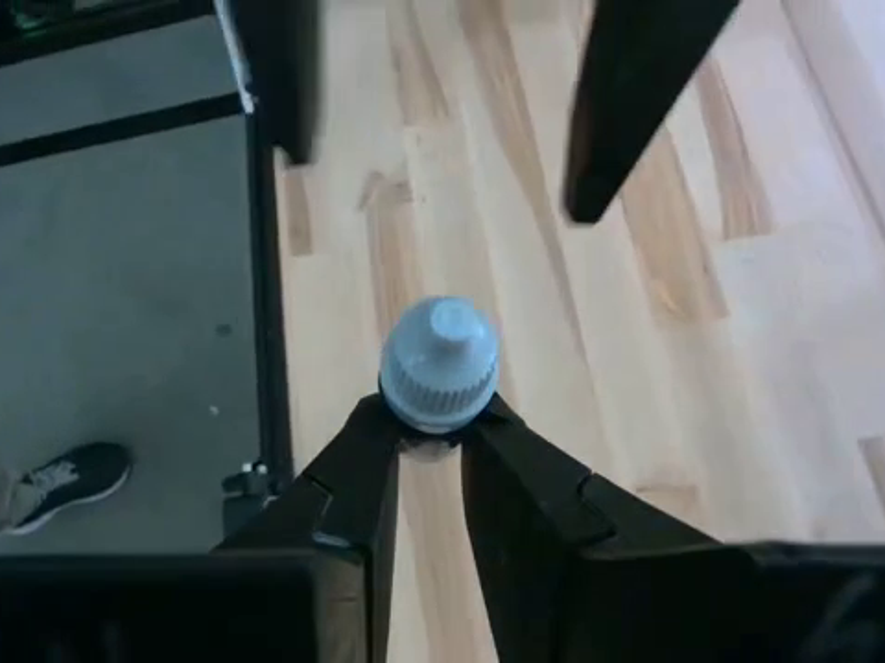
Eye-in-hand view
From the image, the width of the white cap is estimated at 0.017 m.
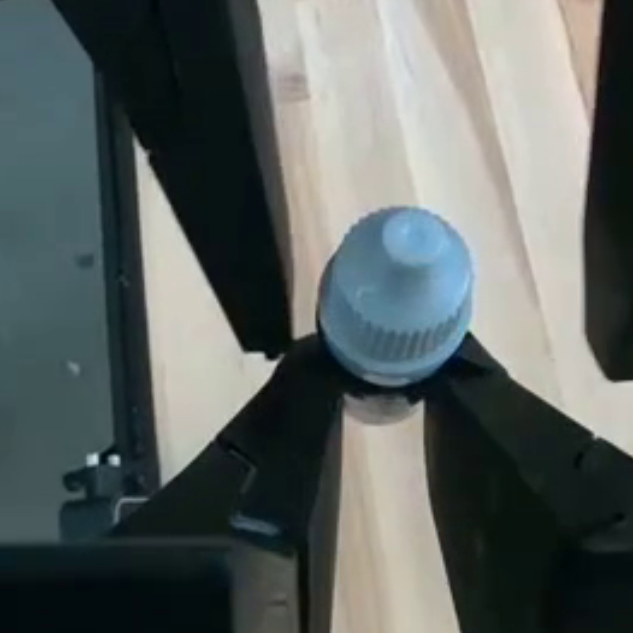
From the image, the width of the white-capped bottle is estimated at 0.018 m.
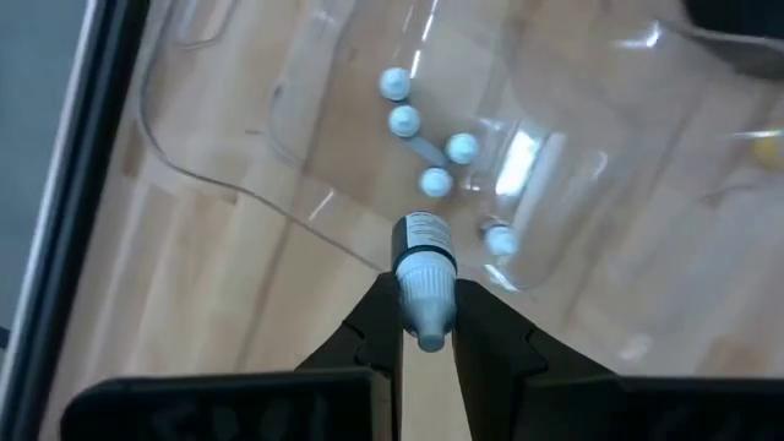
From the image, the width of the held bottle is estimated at 0.014 m.
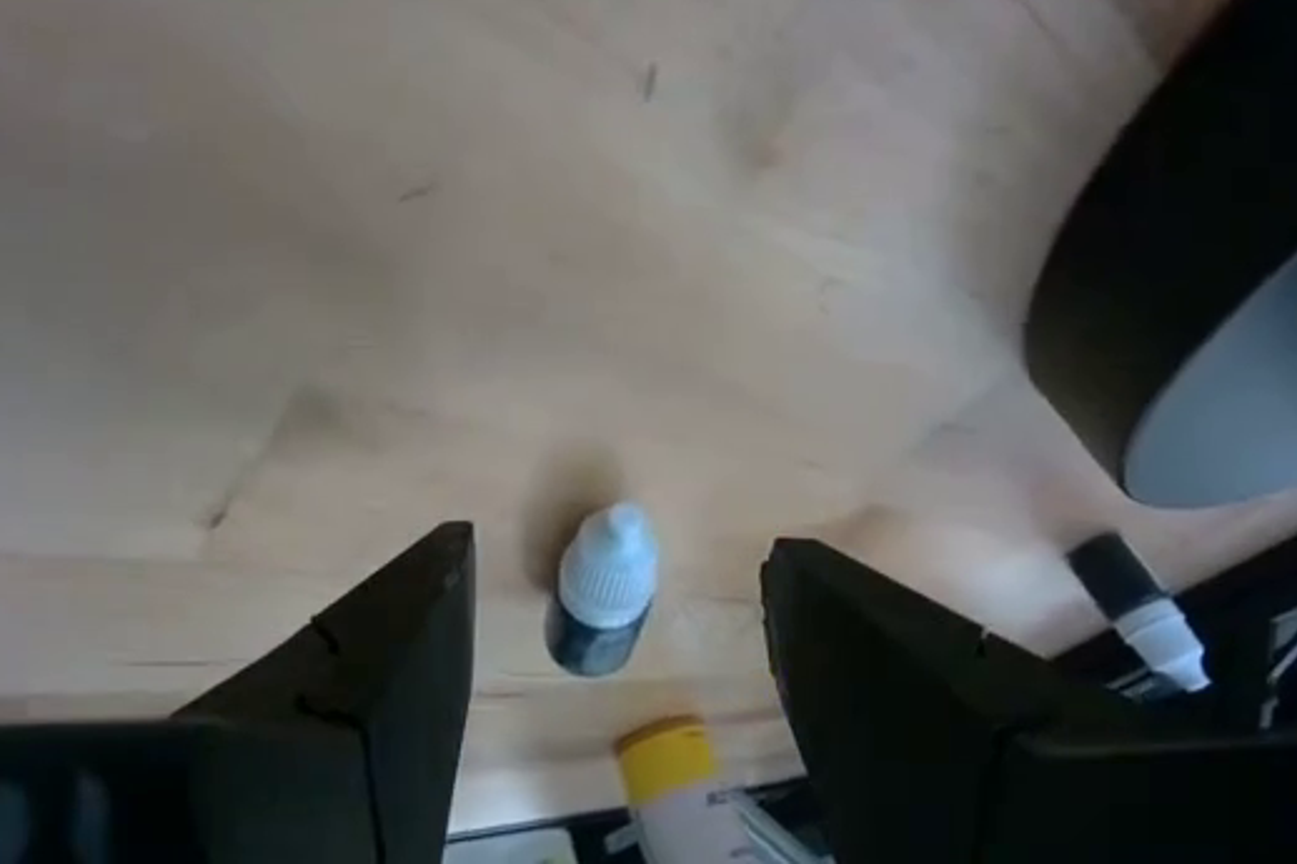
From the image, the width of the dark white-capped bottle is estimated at 0.018 m.
